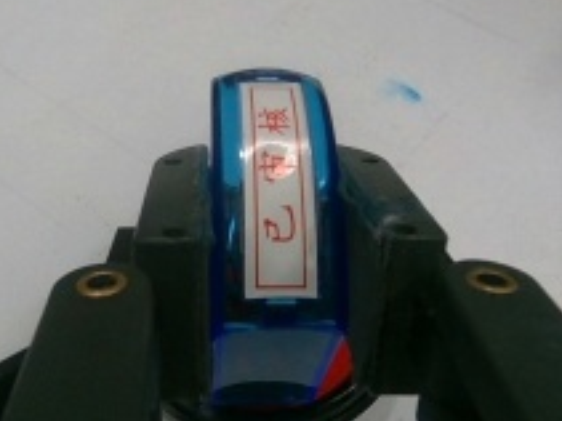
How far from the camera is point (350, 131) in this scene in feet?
0.597

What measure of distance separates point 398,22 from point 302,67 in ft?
0.140

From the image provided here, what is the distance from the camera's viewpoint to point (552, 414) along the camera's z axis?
5.8 cm

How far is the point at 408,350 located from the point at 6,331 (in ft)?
0.329

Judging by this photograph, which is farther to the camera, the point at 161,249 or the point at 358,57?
the point at 358,57

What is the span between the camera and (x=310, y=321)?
0.297 ft

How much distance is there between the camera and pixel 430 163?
17.8 cm

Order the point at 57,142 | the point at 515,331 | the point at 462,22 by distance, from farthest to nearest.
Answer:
the point at 462,22, the point at 57,142, the point at 515,331

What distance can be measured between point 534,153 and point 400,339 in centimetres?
12.0

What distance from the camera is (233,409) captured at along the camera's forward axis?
0.121 metres

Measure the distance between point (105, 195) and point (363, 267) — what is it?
9.7cm

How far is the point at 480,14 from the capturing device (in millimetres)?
217

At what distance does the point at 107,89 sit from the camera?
0.597 ft

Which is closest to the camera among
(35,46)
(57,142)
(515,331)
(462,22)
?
(515,331)

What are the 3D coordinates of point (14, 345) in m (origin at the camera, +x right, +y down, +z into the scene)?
(-0.065, 0.033, 0.135)

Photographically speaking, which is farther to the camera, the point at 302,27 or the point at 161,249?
the point at 302,27

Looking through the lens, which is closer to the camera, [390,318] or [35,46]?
[390,318]

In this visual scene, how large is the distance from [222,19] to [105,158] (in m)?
0.070

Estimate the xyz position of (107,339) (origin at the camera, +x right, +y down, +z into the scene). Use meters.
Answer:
(-0.020, 0.015, 0.065)

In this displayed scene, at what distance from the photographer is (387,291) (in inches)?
3.27

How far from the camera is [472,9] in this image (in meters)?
0.219

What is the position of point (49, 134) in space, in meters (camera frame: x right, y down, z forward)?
(-0.070, -0.023, 0.170)
